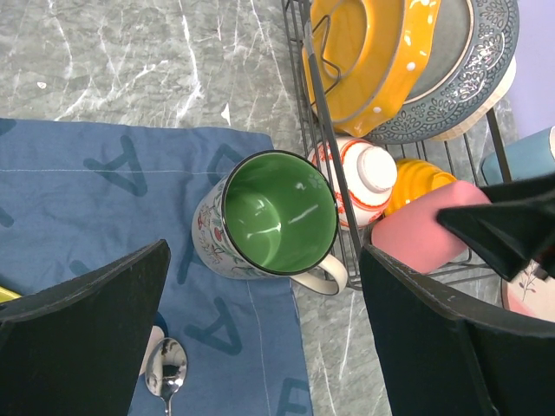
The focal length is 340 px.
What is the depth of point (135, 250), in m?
0.31
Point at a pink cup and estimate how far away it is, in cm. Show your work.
Location: (409, 234)
Edges: (417, 199), (452, 259)
Apparent span = √((452 − 417)² + (259 − 199)²) = 69 px
Physical span ≈ 7.1 cm
Depth = focal length × physical span ÷ apparent span = 340 × 7.1 ÷ 69 = 35.0 cm
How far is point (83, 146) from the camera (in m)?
0.31
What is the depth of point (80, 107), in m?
0.32
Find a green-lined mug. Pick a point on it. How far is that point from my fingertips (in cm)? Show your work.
Where the fingertips would meet: pixel (262, 250), depth ≈ 14.9 cm
Green-lined mug: pixel (266, 223), depth ≈ 36.6 cm
Forward = object depth − fingertip depth = 36.6 − 14.9 = 21.7 cm
Right of the fingertips ≈ -0.4 cm
Down from the fingertips ≈ -0.4 cm
Distance = √(forward² + right² + down²) = √(21.7² + (-0.4)² + (-0.4)²) = 21.7 cm
